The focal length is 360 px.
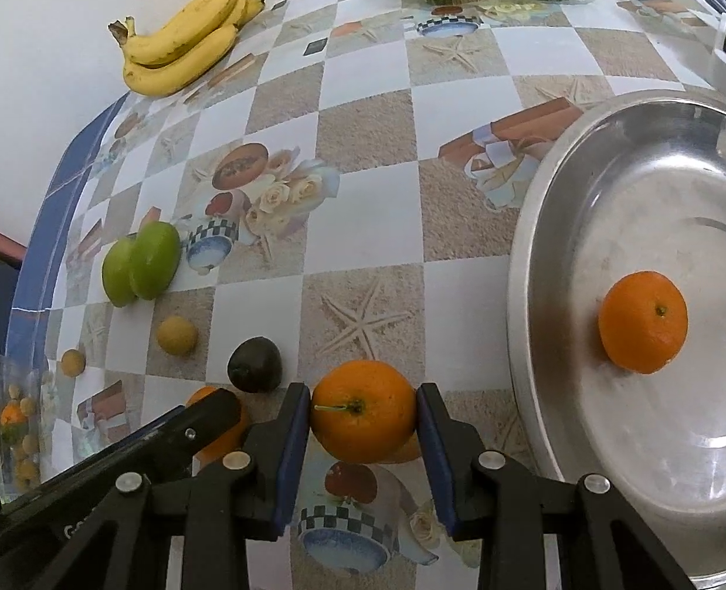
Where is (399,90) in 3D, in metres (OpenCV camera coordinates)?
(0.024, -0.136, 0.211)

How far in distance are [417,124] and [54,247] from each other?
0.514 metres

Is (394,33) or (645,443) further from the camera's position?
(394,33)

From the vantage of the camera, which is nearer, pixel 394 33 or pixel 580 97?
pixel 580 97

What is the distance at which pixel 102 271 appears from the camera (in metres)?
0.231

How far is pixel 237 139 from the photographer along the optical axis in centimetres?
25.7

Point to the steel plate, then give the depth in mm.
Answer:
[555,227], 134 mm

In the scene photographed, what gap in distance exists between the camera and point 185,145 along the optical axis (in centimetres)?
28.7

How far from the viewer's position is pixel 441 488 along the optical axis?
7.7 cm

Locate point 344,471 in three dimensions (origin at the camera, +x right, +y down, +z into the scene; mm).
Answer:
(-9, 84, 157)

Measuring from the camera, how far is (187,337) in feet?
0.660

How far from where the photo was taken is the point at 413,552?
0.134 metres

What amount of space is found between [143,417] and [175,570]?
0.114 metres

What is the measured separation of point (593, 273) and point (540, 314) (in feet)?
0.141

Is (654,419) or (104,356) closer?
(654,419)

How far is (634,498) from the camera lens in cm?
10.3

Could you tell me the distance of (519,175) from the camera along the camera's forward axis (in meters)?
0.167

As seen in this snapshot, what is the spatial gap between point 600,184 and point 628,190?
19 millimetres
